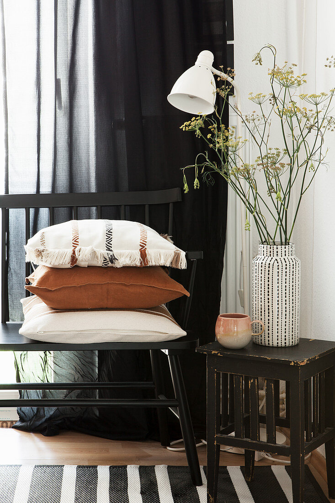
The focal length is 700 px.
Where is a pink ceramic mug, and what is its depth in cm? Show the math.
Location: (235, 330)
Opposite edges: (215, 331), (264, 328)
Size in the image = √((264 - 215)² + (331 - 328)²) = 49 px
True size ≈ 13.3 cm
Depth = focal length × true size / size in the image = 700 × 13.3 / 49 = 190.0 cm
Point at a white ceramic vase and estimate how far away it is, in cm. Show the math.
Location: (276, 295)
Opposite edges: (275, 245), (278, 345)
Size in the image = √((278 - 275)² + (345 - 245)²) = 100 px
True size ≈ 27.3 cm
Depth = focal length × true size / size in the image = 700 × 27.3 / 100 = 191.1 cm
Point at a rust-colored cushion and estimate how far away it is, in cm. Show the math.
Location: (104, 286)
Opposite edges: (25, 286), (184, 288)
Size in the image = √((184 - 25)² + (288 - 286)²) = 159 px
True size ≈ 45.2 cm
Depth = focal length × true size / size in the image = 700 × 45.2 / 159 = 199.0 cm
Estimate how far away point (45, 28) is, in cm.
239.9
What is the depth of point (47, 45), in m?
2.406
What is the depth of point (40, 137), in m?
2.417
